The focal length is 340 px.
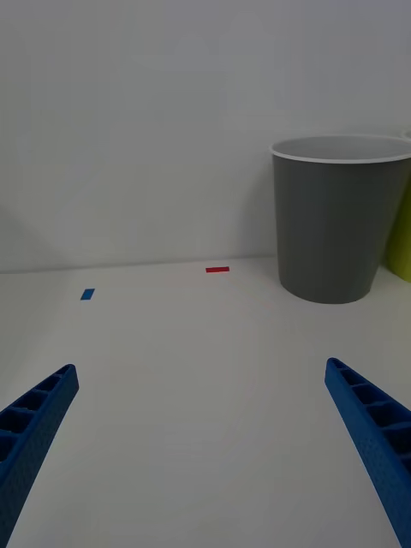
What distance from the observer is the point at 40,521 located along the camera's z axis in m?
0.279

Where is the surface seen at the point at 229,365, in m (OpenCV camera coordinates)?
(0.033, 0.114, 0.429)

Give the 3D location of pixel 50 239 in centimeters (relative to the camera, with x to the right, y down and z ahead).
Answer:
(-29.8, -7.1, 64.9)

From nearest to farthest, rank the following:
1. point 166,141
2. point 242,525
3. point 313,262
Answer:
point 242,525 < point 313,262 < point 166,141

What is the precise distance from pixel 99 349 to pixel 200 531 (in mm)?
259

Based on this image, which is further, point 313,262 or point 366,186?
point 313,262

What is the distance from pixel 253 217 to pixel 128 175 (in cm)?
24.2

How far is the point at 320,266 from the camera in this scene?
1.625 ft

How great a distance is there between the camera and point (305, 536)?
10.48 inches

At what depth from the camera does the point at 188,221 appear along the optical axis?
2.109 feet

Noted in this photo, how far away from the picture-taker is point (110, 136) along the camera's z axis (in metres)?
0.558

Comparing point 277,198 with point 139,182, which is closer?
point 277,198

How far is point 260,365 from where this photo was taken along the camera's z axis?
42.5 centimetres

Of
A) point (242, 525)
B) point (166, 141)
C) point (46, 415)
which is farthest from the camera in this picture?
point (166, 141)

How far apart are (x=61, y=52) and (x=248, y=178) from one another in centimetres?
35.1

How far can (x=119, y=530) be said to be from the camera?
0.895 feet

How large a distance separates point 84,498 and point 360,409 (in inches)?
11.10

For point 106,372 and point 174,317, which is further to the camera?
point 174,317

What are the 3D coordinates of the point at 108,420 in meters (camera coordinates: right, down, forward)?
(-0.104, 0.157, 0.362)

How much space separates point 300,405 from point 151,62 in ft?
1.721

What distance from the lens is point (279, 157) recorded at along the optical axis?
0.449 metres

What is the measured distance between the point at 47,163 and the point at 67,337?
0.306m

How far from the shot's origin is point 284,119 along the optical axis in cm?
56.3
